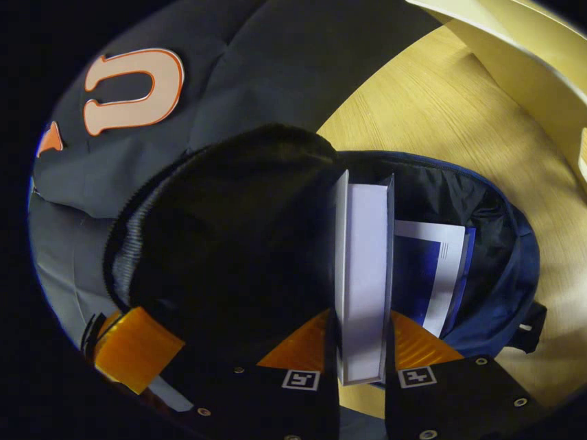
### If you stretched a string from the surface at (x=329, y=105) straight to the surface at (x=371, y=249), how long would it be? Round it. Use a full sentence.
Taking depth into account, the surface at (x=329, y=105) and the surface at (x=371, y=249) are 46 cm apart.

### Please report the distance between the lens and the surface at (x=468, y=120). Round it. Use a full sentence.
The camera's distance to the surface at (x=468, y=120) comes out to 18 cm.

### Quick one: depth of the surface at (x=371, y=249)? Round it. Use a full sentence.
The camera sees the surface at (x=371, y=249) at a depth of 12 cm.

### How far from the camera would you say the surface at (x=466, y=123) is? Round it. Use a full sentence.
The scene depth at the surface at (x=466, y=123) is 18 cm.

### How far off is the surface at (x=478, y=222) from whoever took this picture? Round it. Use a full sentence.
The surface at (x=478, y=222) sits 15 cm from the camera.

